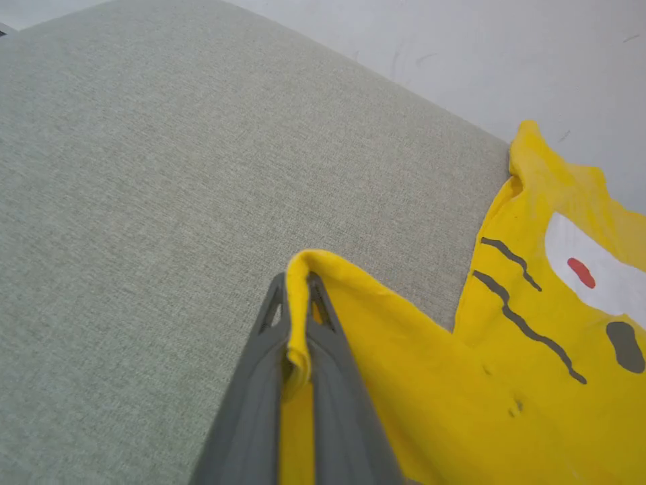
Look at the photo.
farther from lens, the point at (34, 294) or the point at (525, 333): The point at (525, 333)
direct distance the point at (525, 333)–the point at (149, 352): 19.5 cm
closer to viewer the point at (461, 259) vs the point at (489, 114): The point at (461, 259)
